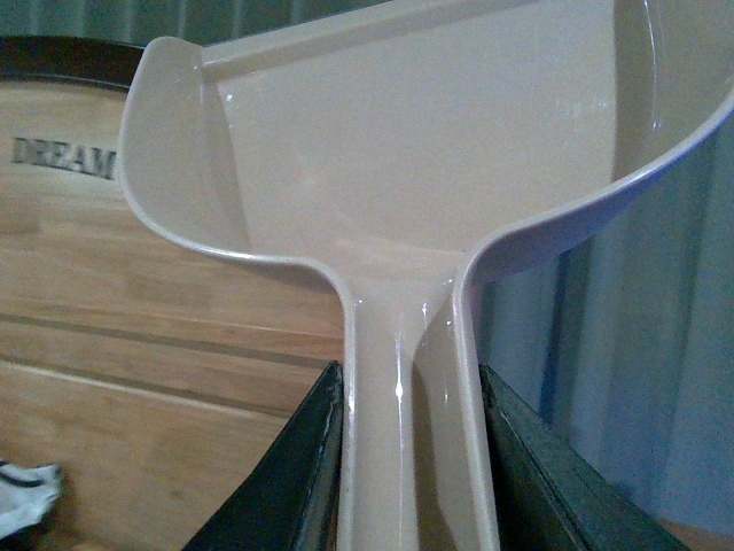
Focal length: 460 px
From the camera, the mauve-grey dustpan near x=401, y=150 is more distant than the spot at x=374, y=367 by 112 mm.
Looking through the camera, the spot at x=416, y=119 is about 206 mm away.
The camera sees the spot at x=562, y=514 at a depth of 62 mm.
